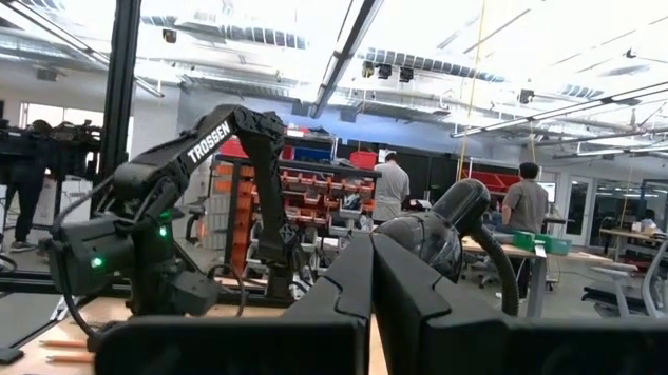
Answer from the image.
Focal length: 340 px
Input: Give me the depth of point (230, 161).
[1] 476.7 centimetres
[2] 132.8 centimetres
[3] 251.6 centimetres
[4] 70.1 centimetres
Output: 3
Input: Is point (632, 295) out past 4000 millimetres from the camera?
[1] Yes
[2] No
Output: 2
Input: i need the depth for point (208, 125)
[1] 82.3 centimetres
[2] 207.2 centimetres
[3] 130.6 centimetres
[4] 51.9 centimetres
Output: 4
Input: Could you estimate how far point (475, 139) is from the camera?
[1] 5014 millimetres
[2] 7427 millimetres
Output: 1
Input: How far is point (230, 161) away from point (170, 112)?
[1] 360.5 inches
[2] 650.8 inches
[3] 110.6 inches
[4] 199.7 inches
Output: 3
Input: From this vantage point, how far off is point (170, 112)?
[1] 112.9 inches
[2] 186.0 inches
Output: 2
